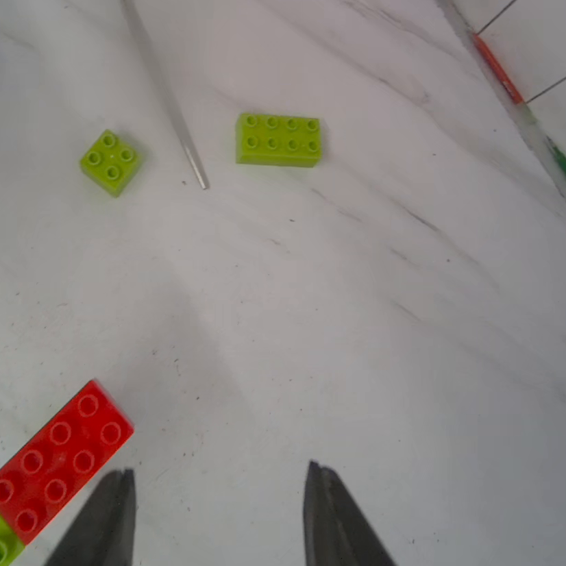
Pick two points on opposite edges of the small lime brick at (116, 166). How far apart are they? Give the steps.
Physical span ≈ 3.4 cm
Edges: (90, 147), (131, 177)
Span in the image = sqrt((131 - 90)^2 + (177 - 147)^2) = 51 px
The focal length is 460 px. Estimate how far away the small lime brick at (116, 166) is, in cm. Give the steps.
Depth = focal length * physical span / span in the image = 460 * 3.4 / 51 = 30.7 cm
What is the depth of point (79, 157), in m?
0.341
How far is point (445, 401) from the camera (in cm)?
34.5
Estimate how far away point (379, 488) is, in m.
0.323
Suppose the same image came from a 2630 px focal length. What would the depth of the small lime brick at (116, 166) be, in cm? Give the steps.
Depth = focal length * physical span / span in the image = 2630 * 3.4 / 51 = 175.3 cm
